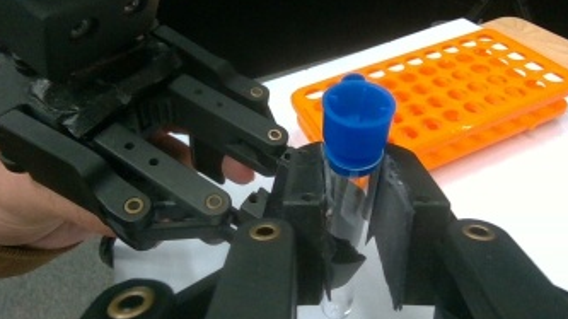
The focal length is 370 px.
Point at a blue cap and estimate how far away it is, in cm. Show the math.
Pixel: (360, 104)
Edge pixels: (323, 124), (389, 124)
Span in pixels = 389 - 323 = 66 px
True span: about 1.3 cm
Distance from the camera = focal length * true span / span in pixels = 370 * 1.3 / 66 = 7.3 cm
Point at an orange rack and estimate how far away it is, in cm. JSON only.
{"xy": [478, 89], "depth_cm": 34.1}
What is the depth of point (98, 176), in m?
0.124
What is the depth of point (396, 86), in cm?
34.9
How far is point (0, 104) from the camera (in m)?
0.128
